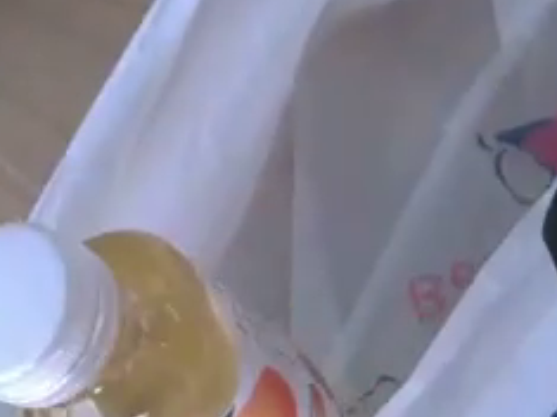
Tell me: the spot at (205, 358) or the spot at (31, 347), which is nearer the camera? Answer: the spot at (31, 347)
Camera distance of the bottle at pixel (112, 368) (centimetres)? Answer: ~16.7 cm
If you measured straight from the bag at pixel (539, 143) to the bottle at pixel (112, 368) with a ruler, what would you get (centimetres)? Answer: ~22.0 cm
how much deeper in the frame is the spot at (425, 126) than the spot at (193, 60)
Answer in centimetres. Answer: ~5.7 cm
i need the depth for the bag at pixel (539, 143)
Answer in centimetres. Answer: ~32.6 cm
